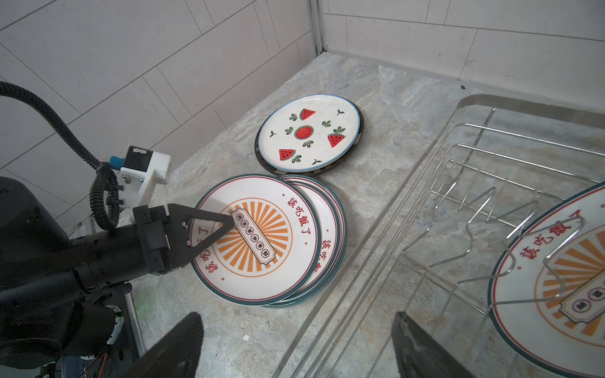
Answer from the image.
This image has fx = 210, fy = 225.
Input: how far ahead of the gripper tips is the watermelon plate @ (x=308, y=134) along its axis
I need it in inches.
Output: 15.2in.
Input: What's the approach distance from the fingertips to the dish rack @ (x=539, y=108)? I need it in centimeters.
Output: 17.9cm.
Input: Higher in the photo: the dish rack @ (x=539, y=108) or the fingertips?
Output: The dish rack @ (x=539, y=108).
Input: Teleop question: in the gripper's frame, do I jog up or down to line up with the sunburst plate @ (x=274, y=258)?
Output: Down.
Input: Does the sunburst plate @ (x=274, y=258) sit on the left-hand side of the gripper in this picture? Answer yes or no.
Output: Yes.
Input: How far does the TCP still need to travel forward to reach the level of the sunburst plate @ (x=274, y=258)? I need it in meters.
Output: 0.165m.
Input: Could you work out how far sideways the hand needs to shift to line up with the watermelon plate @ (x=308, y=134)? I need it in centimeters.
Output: Right by 3.9cm.
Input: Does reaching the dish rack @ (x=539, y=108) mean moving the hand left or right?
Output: Right.
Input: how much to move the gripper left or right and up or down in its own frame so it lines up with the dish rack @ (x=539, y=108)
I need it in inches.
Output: Right by 10.4in, up by 2.8in.
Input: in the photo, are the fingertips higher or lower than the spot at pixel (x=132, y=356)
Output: Higher.
